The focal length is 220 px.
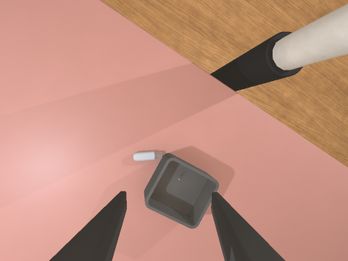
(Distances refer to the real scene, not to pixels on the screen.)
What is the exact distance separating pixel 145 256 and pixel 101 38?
0.429 meters

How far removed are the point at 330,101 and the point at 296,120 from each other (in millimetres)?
263

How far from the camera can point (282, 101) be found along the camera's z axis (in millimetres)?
1321

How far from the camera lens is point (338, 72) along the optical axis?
137.5cm

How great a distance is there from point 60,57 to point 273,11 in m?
1.321

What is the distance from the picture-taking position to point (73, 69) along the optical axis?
38.9cm

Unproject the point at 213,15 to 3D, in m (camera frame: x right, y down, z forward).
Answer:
(0.222, -0.646, 1.219)

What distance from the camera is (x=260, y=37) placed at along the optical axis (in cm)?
127.4

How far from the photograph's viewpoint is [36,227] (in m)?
0.393

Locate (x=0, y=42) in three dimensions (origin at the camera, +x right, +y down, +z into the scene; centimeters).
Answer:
(-30.0, -15.2, 36.6)

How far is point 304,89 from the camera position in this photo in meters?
1.341

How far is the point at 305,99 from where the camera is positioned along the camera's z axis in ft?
4.417

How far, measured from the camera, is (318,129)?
1374 mm

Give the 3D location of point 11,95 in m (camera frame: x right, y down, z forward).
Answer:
(-0.286, -0.062, 0.374)

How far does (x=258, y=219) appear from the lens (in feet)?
1.538

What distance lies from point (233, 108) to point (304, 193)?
25.3cm

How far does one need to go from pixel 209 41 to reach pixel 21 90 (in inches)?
41.73
